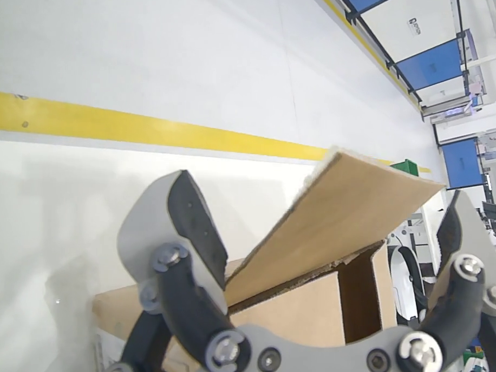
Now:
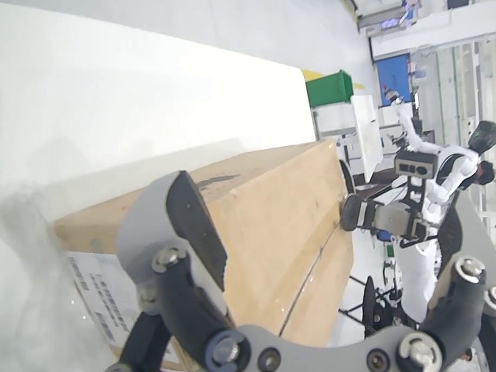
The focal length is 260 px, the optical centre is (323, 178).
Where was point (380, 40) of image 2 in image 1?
[445, 127]
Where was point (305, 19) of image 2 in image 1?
[372, 114]
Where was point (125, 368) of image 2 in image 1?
on the gripper
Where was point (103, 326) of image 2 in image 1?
out of view
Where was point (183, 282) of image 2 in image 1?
on the gripper
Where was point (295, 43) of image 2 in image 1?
[363, 135]
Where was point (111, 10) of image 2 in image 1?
[221, 121]
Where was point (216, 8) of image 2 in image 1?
[298, 114]
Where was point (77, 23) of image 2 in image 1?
[212, 162]
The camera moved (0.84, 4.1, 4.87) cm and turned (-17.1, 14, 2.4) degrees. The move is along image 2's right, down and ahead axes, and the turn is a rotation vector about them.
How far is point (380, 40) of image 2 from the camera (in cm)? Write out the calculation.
Same point in image 1: (445, 127)
Lens distortion: small
Without the rotation = (445, 127) rotated by (17.1, -14, -2.4) degrees = (379, 42)
Shift in y = 42 − 40 = 2 px, too small to triangulate
Estimated depth ≈ 591.5 cm
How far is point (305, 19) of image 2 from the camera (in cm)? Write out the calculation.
Same point in image 1: (372, 114)
Lens distortion: small
Without the rotation = (372, 114) rotated by (17.1, -14, -2.4) degrees = (305, 23)
Shift in y = 23 − 19 = 4 px, too small to triangulate
Estimated depth ≈ 262.8 cm
